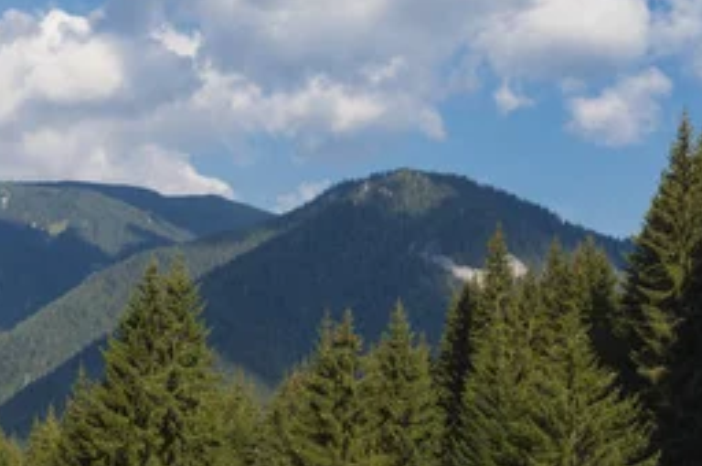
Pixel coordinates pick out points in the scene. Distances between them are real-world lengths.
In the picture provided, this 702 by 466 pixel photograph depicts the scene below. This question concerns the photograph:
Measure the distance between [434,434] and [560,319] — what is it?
14.1 metres

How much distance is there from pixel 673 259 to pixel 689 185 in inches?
203

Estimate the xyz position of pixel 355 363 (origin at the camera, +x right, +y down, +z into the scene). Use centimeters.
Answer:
(13, 576, 4388)

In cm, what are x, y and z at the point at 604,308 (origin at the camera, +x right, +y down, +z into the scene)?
(1681, 500, 6713)

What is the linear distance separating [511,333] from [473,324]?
3219 mm

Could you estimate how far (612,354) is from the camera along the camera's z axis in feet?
207

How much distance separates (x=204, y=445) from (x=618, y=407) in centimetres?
1794

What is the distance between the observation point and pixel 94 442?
4010 cm

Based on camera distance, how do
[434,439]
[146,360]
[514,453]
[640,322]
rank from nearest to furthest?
[514,453] → [146,360] → [434,439] → [640,322]

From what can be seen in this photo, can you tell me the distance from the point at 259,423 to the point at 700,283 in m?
33.2

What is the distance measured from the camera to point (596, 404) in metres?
30.1

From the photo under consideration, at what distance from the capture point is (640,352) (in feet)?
194

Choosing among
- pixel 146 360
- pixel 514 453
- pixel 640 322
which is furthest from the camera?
pixel 640 322

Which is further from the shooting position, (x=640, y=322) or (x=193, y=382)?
(x=640, y=322)

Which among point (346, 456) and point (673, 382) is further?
point (673, 382)

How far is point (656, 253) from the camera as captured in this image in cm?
5889

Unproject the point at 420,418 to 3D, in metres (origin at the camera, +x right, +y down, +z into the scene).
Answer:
(3.13, 8.45, 45.59)

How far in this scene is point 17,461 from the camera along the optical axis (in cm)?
7329

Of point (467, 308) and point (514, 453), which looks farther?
point (467, 308)

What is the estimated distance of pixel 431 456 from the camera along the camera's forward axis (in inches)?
1876

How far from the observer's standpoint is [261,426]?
233ft

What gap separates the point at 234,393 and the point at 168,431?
38.3m

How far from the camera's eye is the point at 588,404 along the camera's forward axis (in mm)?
30176
